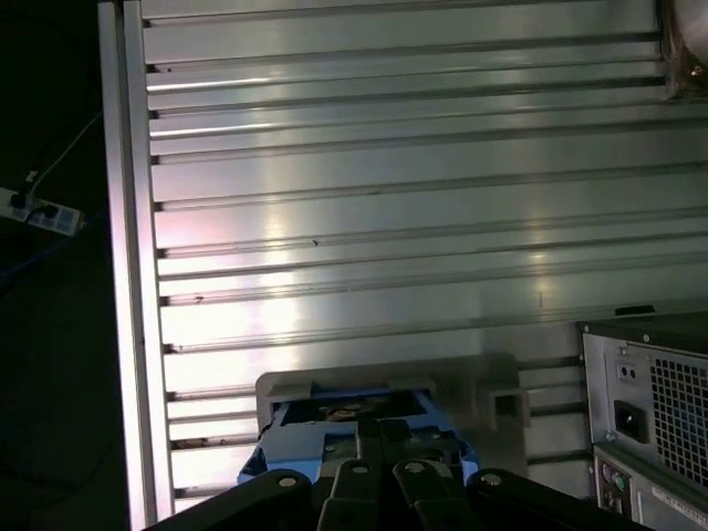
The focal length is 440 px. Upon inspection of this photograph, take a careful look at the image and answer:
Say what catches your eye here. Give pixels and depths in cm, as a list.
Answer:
- disk [333,413]: 29.6 cm
- tray [487,382]: 35.7 cm

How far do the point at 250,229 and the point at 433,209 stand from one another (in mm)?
155

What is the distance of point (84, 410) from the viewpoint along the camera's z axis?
116.7 centimetres

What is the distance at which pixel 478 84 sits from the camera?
37.7 cm

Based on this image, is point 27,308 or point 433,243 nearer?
point 433,243

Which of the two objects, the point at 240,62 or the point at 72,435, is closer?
the point at 240,62

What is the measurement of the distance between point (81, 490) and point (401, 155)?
4.267 feet

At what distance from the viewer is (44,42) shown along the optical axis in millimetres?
1199

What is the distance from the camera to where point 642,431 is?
0.314 meters

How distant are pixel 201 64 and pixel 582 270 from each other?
14.65 inches

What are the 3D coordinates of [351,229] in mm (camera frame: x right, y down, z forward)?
(-1, -36, 371)

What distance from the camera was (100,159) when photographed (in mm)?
1186

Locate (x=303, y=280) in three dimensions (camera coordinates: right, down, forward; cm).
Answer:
(-4.1, 0.7, 36.8)

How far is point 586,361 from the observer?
0.362 metres

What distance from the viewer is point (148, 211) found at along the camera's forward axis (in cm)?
36.6

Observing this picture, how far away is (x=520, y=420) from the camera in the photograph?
0.330 meters

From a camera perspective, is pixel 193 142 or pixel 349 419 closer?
pixel 349 419

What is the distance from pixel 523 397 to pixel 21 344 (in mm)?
1316
